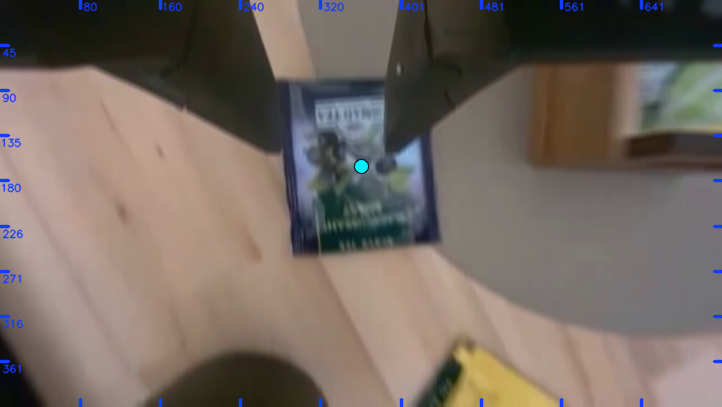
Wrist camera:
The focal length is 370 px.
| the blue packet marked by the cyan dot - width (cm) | 6 |
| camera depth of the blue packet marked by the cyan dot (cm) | 16 |
